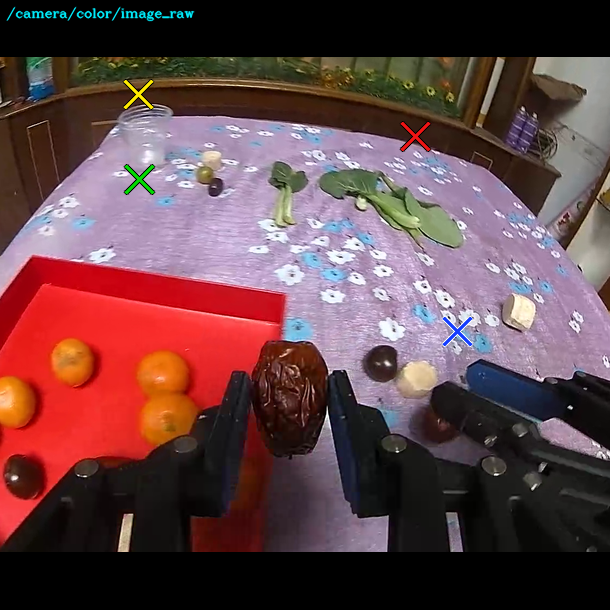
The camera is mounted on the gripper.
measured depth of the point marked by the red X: 127.6 cm
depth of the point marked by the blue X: 30.0 cm
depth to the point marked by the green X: 39.0 cm
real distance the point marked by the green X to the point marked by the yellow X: 94.4 cm
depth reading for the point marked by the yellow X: 96.3 cm
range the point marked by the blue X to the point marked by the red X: 128.7 cm
